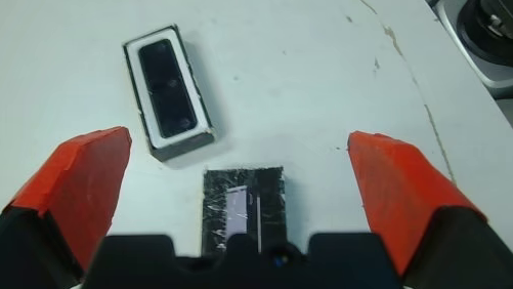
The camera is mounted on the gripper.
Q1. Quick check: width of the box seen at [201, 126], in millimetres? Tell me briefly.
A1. Measured across, the box seen at [201, 126] comes to 48 mm.

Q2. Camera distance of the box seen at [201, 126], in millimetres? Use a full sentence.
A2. Along the camera's viewing axis, the box seen at [201, 126] is 235 mm out.

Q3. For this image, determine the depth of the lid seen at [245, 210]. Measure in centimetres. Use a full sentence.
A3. Along the camera's viewing axis, the lid seen at [245, 210] is 21.5 cm out.

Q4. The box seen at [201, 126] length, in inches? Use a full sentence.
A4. The physical length of the box seen at [201, 126] comes to roughly 4.2 in.

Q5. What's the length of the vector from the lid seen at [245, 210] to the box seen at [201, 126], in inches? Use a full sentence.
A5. The distance of the lid seen at [245, 210] from the box seen at [201, 126] is about 2.9 in.

